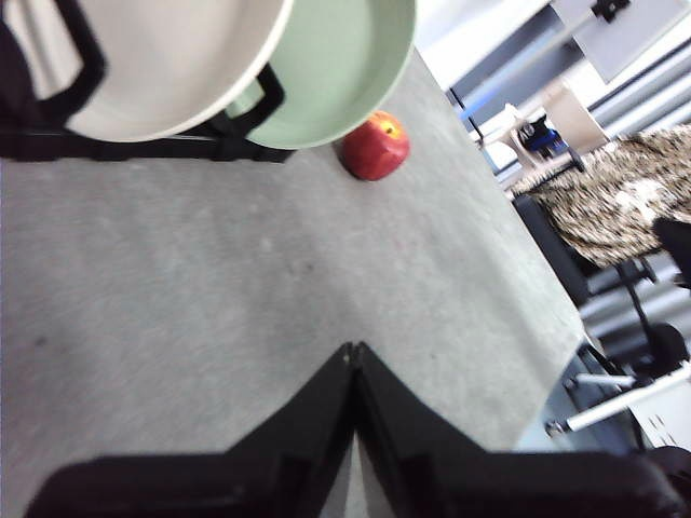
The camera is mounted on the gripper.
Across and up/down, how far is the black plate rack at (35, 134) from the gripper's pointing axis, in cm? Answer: left by 18.3 cm and up by 4.0 cm
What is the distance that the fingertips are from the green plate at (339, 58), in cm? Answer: 34.6 cm
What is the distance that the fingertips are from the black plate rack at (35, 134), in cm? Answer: 26.2 cm
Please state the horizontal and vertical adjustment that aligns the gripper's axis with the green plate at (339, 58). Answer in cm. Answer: left by 1.3 cm and up by 8.4 cm
